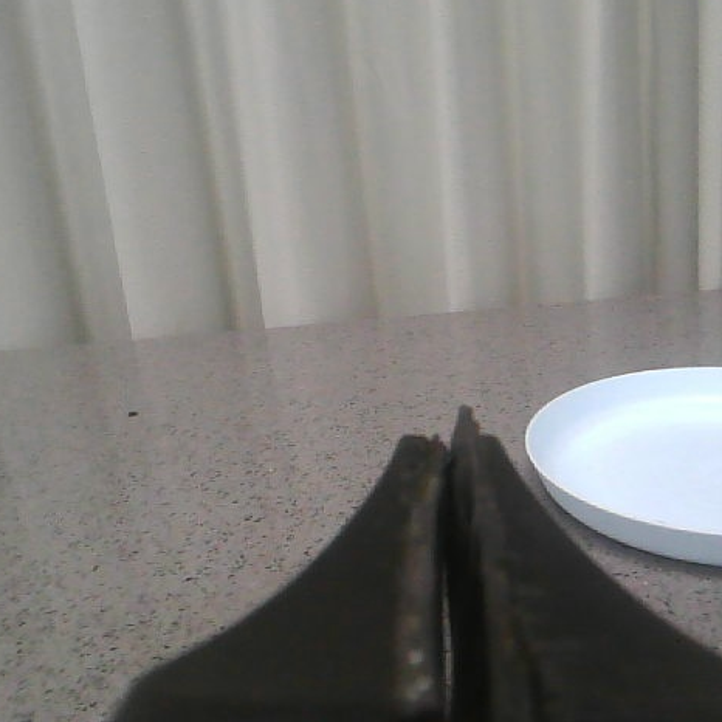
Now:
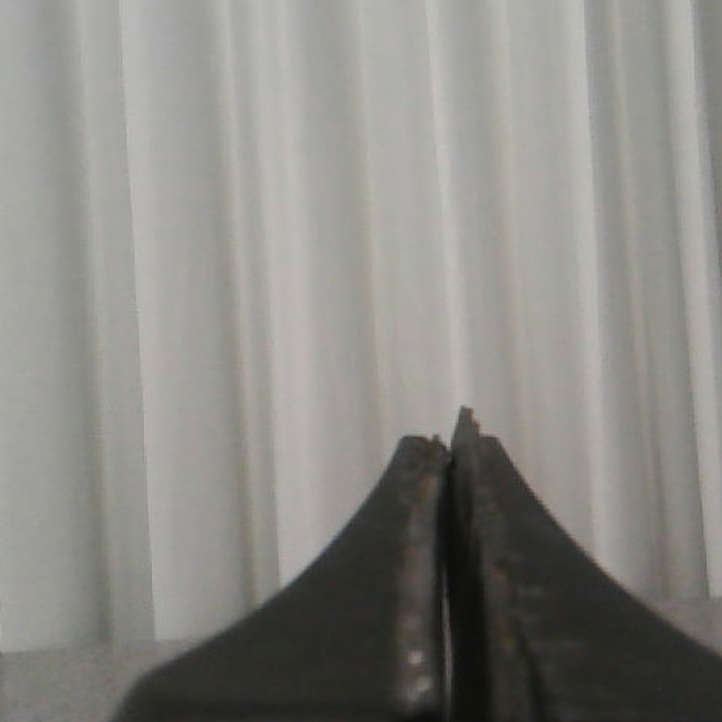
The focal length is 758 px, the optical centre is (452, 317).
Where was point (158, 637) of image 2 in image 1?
[135, 337]
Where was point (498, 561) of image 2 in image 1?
on the gripper
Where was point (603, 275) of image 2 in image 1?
out of view
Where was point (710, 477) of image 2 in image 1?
[712, 169]
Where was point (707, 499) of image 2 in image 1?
[706, 193]
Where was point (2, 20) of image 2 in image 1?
out of view
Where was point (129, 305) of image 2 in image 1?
out of view
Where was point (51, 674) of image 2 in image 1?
[25, 369]
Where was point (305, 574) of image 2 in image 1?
on the gripper
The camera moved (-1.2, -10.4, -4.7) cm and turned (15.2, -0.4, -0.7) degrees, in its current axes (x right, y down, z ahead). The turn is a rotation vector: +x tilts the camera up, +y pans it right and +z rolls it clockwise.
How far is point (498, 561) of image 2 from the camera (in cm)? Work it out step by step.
Match in image 1: it moves with the camera, so can't triangulate
Estimated depth ≈ 8.2 cm
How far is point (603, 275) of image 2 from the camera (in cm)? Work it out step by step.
Match in image 1: out of view, so can't triangulate
Estimated depth ≈ 74.5 cm
